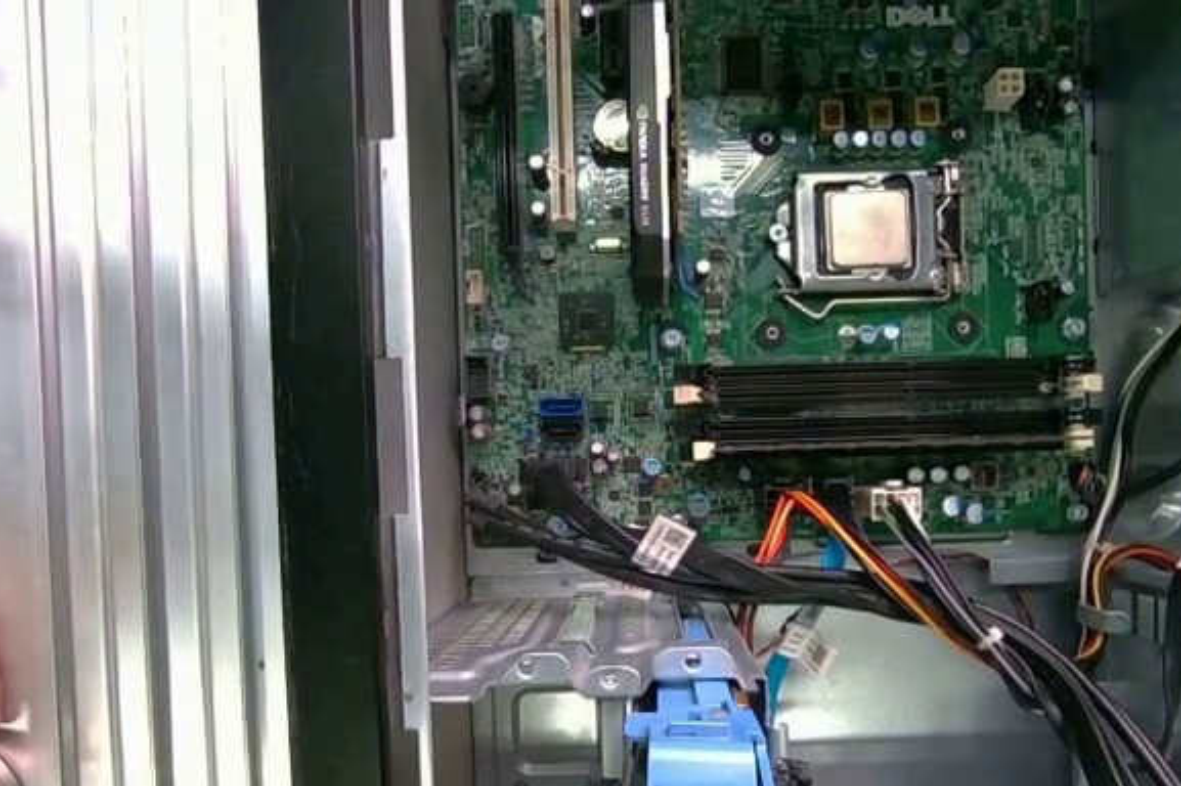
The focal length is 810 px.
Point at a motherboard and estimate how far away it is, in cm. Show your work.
Location: (776, 234)
Edge pixels: (463, 270), (1087, 270)
Size in the image = 1087 - 463 = 624 px
True size ≈ 24.4 cm
Distance from the camera = focal length * true size / size in the image = 810 * 24.4 / 624 = 31.7 cm
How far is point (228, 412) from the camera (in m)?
0.33
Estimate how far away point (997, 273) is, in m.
0.32
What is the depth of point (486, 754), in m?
0.33
